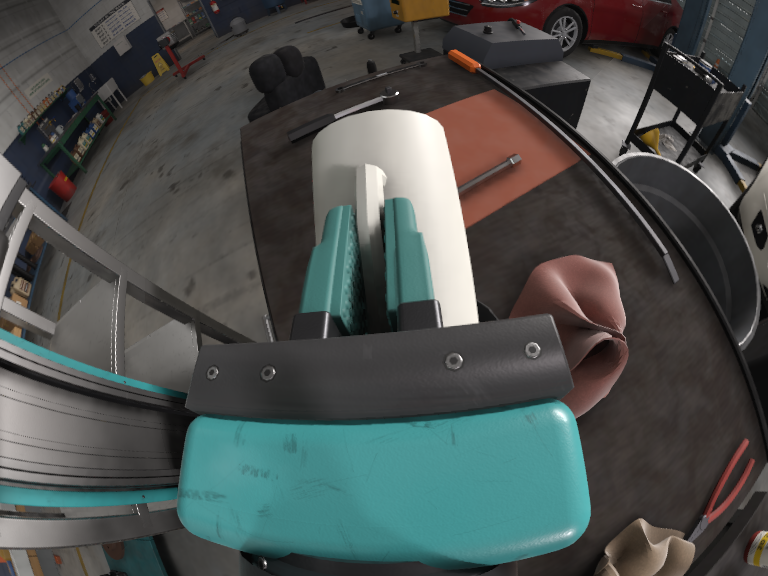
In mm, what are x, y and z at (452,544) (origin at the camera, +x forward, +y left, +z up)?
(39, -12, -45)

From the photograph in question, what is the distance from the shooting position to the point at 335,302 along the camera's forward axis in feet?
0.284

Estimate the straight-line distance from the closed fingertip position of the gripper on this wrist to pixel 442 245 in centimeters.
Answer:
5.1

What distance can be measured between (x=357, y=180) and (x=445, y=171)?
0.078 meters

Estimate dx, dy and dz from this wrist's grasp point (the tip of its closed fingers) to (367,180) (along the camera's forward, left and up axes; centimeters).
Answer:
(-1.3, 0.3, 2.1)

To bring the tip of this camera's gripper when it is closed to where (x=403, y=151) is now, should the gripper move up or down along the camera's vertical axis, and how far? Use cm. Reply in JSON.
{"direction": "up", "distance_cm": 5.4}

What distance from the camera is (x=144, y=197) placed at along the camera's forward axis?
217.6 cm

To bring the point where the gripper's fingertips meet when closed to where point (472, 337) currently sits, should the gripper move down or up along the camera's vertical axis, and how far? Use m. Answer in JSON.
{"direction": "down", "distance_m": 0.033}

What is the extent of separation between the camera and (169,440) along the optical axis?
1.366 feet

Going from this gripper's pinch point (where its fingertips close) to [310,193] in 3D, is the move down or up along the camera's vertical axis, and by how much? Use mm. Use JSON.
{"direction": "up", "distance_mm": 119}

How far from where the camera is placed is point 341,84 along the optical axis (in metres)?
0.582

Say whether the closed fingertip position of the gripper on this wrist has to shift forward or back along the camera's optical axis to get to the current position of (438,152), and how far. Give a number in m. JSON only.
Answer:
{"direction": "forward", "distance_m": 0.042}

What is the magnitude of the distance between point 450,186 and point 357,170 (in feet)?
0.251

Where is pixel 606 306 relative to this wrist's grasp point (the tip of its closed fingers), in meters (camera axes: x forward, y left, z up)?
(0.130, -0.236, -0.042)

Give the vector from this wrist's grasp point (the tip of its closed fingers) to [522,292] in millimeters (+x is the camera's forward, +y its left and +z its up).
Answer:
(176, -152, -27)

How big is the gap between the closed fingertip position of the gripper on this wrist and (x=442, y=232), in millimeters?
52

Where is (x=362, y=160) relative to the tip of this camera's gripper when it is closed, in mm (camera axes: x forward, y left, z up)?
(30, 9, 49)

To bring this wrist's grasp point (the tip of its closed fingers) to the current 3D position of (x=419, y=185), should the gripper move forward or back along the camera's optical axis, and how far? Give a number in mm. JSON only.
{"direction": "forward", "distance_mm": 31}

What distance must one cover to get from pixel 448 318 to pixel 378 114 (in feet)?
0.407

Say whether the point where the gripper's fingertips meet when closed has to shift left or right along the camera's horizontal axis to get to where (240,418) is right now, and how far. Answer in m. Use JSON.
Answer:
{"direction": "left", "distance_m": 0.031}
